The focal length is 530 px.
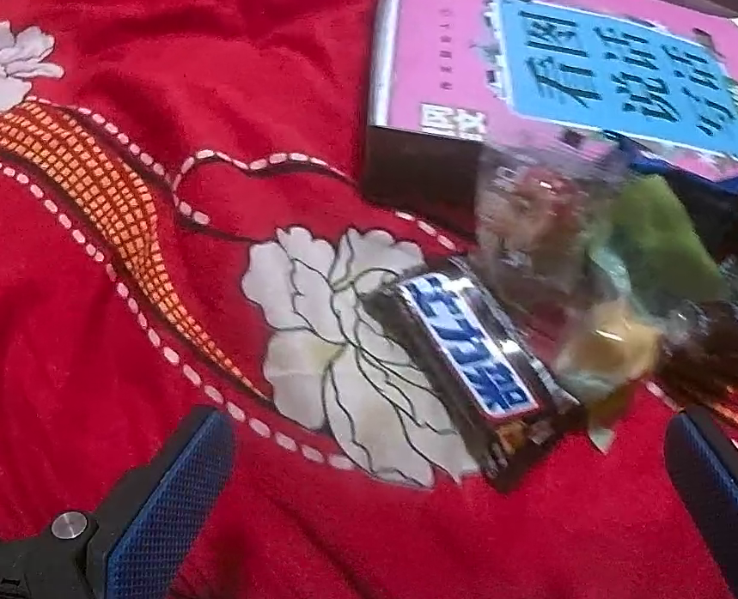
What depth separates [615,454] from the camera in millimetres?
170

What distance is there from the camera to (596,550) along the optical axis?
6.10 inches

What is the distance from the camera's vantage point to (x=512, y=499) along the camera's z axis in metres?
0.160

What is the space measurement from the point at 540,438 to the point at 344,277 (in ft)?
0.282

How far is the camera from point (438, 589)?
15.0 centimetres

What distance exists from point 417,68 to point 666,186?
14.2 centimetres

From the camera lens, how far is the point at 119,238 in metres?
0.184

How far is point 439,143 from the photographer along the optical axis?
0.185m

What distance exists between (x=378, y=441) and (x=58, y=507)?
114mm

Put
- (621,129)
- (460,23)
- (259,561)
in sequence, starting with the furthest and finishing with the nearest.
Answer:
(460,23), (621,129), (259,561)

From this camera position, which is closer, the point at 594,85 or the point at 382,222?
the point at 382,222

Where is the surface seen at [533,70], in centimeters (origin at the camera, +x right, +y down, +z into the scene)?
(8.4, -12.1, 25.2)

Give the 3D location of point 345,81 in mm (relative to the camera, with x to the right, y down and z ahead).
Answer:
(-13, -101, 233)

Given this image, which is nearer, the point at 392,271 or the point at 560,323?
the point at 560,323

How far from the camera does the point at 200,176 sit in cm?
18.2

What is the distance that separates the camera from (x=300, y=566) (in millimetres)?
150

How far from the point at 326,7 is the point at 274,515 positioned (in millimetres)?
248

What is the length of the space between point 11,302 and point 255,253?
9.9 cm

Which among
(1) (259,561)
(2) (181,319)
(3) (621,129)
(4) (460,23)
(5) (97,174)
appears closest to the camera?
(1) (259,561)

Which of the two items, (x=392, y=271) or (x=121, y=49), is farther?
(x=121, y=49)

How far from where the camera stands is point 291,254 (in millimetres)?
179

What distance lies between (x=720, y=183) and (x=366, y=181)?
137 millimetres

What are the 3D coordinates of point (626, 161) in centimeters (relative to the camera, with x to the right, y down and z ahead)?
(8.5, -4.5, 15.6)
